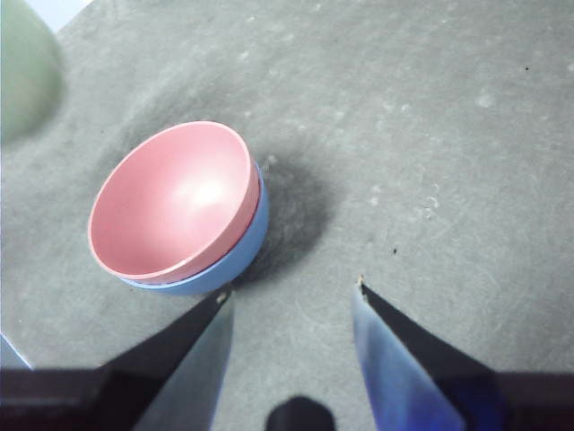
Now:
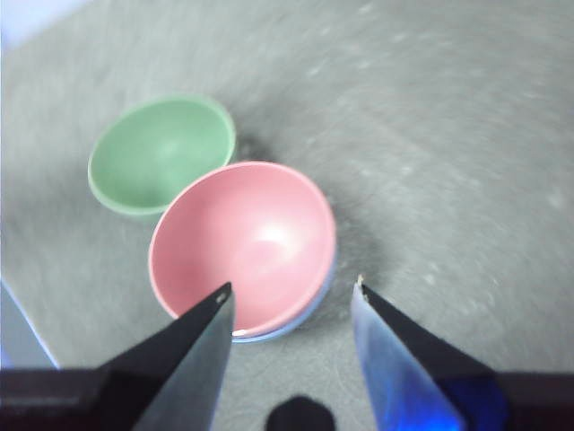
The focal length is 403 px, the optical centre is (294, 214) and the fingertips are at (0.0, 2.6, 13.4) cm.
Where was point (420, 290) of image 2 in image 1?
[366, 213]
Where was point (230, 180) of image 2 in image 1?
[163, 147]
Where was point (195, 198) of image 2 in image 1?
[130, 172]
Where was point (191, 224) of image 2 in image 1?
[132, 198]
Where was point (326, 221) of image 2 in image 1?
[249, 163]
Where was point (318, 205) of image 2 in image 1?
[243, 150]
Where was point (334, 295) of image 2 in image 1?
[286, 239]
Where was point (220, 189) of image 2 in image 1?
[154, 159]
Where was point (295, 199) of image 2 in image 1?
[222, 151]
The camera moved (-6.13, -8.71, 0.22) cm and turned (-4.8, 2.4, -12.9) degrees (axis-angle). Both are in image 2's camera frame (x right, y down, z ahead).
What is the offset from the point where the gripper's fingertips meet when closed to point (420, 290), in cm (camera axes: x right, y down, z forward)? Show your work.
Match in image 1: (366, 213)
Lens distortion: small
Without the rotation = (366, 213) rotated by (4.8, -2.4, 12.9) degrees = (351, 194)
Shift in y = 194 − 290 = -96 px
Pixels from centre = 194 − 214 = -20 px
Depth = (focal length × move down − pixels from centre × move ahead) ÷ shift = (403 × (-8.71) − (-20) × 0.22) ÷ (-96) = (-3510.13 − (-4.4)) ÷ (-96) = -3505.73 ÷ (-96) = 36.5 cm
Right of the camera = (x − centre x) × depth ÷ focal length = (420 − 294) × 36.5 ÷ 403 = 11.4 cm
Down from the camera = (y − centre y) × depth ÷ focal length = (290 − 214) × 36.5 ÷ 403 = 6.9 cm
From the fingertips = (right, down, depth) − fingertips = (11.4, 6.9, 36.5) − (0.0, 2.6, 13.4) = (11.4, 4.3, 23.1) cm
If I closed now, would that point be between the fingertips? no
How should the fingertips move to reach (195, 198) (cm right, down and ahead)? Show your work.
Match in image 1: (130, 172)
Lens distortion: small
Without the rotation = (130, 172) rotated by (4.8, -2.4, 12.9) degrees = (125, 98)
Shift in y = 98 − 198 = -100 px
Pixels from centre = 98 − 214 = -116 px
Depth = (focal length × move down − pixels from centre × move ahead) ÷ shift = (403 × (-8.71) − (-116) × 0.22) ÷ (-100) = (-3510.13 − (-25.52)) ÷ (-100) = -3484.61 ÷ (-100) = 34.8 cm
Right of the camera = (x − centre x) × depth ÷ focal length = (195 − 294) × 34.8 ÷ 403 = -8.5 cm
Down from the camera = (y − centre y) × depth ÷ focal length = (198 − 214) × 34.8 ÷ 403 = -1.4 cm
From the fingertips = (right, down, depth) − fingertips = (-8.5, -1.4, 34.8) − (0.0, 2.6, 13.4) = (-8.5, -4.0, 21.4) cm
If I closed now, would that point be between the fingertips? no
